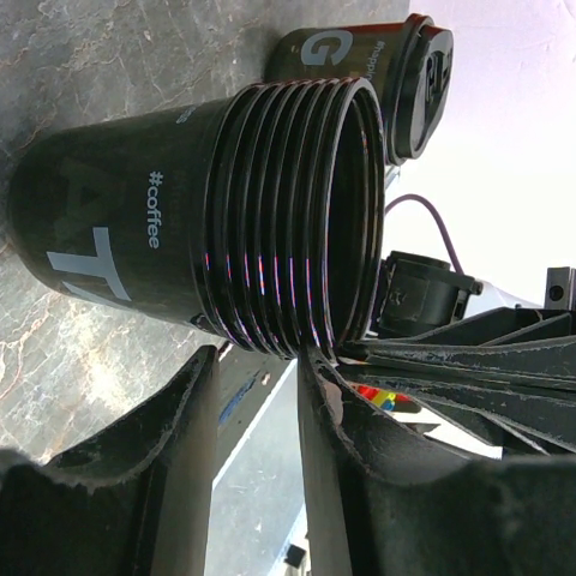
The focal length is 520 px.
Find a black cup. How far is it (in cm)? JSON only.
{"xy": [397, 54], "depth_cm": 28.7}
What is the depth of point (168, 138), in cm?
15.0
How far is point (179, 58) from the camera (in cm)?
26.2
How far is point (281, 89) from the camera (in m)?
0.144
